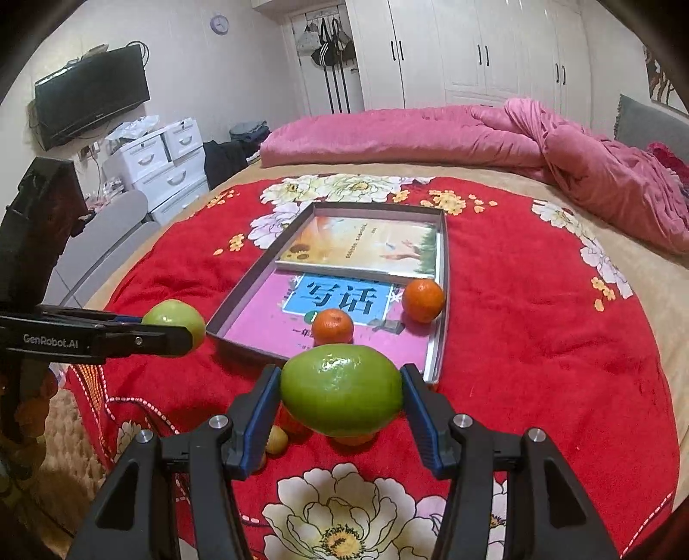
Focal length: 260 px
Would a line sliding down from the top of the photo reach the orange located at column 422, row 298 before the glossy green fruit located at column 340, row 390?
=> yes
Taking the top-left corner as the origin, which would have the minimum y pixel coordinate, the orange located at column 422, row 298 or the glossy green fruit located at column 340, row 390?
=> the orange
